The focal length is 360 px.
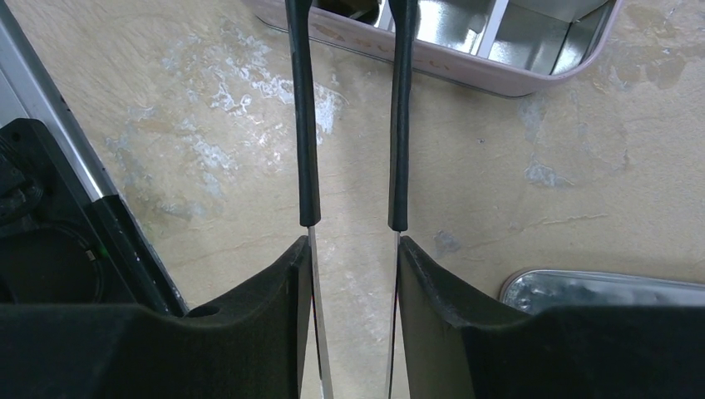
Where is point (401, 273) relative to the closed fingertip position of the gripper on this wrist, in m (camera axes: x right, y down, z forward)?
(0.016, 0.008, -0.026)

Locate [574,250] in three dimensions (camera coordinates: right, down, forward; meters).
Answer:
(0.129, 0.027, 0.215)

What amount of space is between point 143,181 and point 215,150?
0.06 metres

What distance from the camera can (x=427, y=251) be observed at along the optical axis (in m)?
0.23

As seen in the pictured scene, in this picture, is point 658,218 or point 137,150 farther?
point 137,150

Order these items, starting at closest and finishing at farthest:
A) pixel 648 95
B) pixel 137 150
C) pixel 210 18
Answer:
pixel 648 95
pixel 210 18
pixel 137 150

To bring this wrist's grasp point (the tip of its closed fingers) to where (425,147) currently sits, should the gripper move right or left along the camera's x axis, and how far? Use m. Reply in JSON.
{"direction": "right", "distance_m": 0.041}

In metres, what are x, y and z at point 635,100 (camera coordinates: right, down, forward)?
(0.153, -0.059, 0.198)

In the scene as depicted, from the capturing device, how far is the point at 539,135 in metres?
0.21

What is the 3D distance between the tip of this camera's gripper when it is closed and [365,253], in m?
0.08

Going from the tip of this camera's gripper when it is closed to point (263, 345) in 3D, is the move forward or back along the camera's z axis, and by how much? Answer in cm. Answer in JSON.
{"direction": "back", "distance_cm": 8.3}

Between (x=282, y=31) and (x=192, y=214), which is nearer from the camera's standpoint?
(x=282, y=31)

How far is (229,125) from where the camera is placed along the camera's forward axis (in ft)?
0.75

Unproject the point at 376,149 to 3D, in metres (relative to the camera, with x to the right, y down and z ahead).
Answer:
(0.010, -0.034, 0.220)

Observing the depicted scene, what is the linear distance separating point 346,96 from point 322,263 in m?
0.11

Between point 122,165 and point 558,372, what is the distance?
278mm

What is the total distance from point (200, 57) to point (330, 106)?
0.288 feet

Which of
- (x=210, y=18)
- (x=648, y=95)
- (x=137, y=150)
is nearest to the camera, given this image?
(x=648, y=95)

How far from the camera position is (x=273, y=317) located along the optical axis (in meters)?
0.07

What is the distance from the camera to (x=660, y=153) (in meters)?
0.20

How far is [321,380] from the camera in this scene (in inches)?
9.88

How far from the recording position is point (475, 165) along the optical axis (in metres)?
0.21

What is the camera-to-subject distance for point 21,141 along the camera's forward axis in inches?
9.23

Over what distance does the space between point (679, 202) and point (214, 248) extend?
0.29m

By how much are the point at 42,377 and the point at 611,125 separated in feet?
0.81

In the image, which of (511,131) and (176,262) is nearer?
(511,131)

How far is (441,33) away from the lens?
0.663ft
